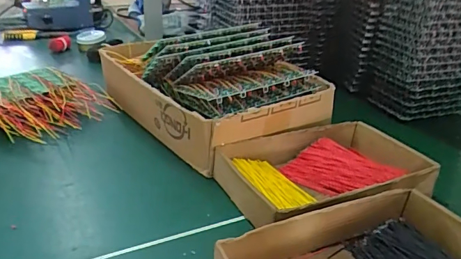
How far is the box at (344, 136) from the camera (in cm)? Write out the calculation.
Edges: (222, 189), (424, 154)
Physical size ~ 24.1 cm
Size in pixels = sqrt((424 - 222)**2 + (189 - 154)**2) = 205 px
Focal length ~ 430 px
Distance from the camera = focal length * physical size / size in pixels = 430 * 24.1 / 205 = 50.6 cm
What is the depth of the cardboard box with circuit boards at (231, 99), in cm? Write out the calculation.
Edges: (130, 115), (330, 83)
Physical size ~ 32.0 cm
Size in pixels = sqrt((330 - 130)**2 + (115 - 83)**2) = 203 px
Distance from the camera = focal length * physical size / size in pixels = 430 * 32.0 / 203 = 67.8 cm
